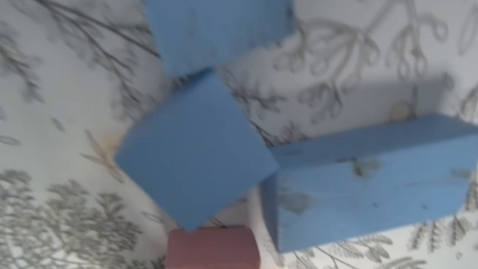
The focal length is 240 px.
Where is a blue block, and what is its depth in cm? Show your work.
Pixel: (364, 181)
Edge pixels: (364, 128), (386, 229)
Span in the image = √((386 − 364)² + (229 − 128)²) = 103 px
Real span ≈ 3.0 cm
Distance from the camera = focal length × real span / span in the image = 240 × 3.0 / 103 = 7.0 cm
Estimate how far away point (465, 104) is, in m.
0.08
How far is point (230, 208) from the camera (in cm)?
8.3
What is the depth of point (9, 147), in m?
0.07
